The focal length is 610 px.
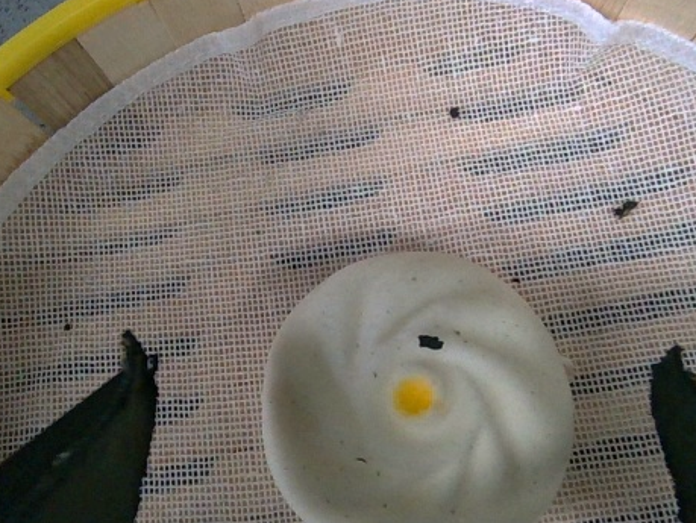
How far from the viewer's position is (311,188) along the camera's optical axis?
0.143 m

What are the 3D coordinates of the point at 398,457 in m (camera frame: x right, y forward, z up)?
(0.008, 0.095, -0.030)

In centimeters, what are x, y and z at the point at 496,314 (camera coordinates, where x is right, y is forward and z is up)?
(2.5, 10.3, -0.9)

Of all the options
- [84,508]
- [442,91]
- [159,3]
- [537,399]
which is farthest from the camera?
[442,91]

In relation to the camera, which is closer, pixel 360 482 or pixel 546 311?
pixel 360 482

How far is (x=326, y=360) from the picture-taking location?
101 mm

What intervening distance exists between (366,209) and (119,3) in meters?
0.068

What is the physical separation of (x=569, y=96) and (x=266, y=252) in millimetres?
80

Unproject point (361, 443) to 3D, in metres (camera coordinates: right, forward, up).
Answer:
(0.002, 0.096, -0.029)

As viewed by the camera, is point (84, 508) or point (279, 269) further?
point (279, 269)

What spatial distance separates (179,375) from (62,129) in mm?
61

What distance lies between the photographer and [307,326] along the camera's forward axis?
0.343 feet

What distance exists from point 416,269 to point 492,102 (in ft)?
0.191

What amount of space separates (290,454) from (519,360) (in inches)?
1.60

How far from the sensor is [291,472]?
0.325 ft

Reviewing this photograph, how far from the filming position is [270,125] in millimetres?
145

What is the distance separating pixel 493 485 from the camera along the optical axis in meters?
0.094

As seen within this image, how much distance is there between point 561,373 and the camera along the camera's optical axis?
104 millimetres

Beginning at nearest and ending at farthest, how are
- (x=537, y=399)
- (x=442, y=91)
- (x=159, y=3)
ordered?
(x=537, y=399) < (x=159, y=3) < (x=442, y=91)

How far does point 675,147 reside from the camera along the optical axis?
0.441 ft

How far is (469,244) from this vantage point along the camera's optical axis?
0.138 metres

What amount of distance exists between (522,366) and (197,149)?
0.091 meters

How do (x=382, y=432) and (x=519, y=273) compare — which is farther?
(x=519, y=273)
